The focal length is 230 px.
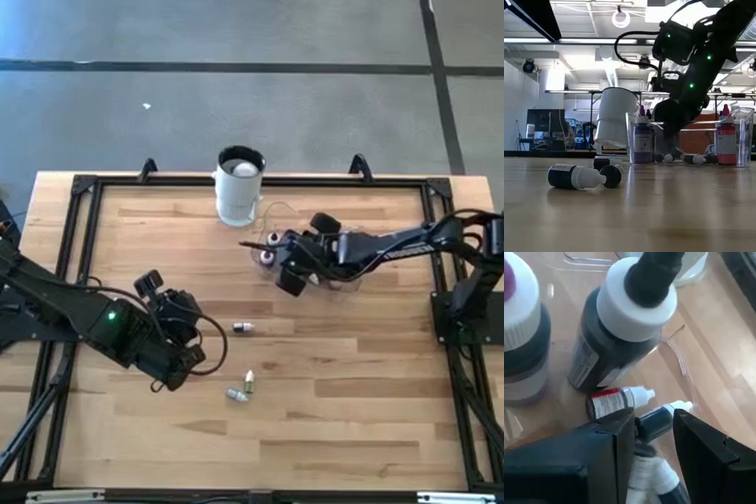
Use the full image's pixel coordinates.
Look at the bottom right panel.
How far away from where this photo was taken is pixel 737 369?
8.66 inches

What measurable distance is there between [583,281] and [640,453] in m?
0.14

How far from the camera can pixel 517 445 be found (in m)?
0.14

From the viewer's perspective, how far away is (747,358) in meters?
0.23

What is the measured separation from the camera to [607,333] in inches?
3.47

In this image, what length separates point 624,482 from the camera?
0.08 m

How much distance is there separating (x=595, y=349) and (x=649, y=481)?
0.331ft

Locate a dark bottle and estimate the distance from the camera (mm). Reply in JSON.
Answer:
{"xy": [660, 420], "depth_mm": 157}

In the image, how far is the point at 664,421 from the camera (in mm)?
158

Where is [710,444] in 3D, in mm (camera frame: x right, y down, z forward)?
(25, 20, 69)

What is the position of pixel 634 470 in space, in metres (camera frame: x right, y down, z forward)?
(0.003, 0.061, 0.147)

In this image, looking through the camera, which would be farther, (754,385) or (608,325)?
(754,385)

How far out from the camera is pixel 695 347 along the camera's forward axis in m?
0.21

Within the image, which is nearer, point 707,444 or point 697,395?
point 707,444

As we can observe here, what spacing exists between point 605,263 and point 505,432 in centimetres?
15.8

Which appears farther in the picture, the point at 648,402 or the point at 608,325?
the point at 648,402

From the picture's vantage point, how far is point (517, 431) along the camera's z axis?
0.470 feet

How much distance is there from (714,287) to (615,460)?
0.24m
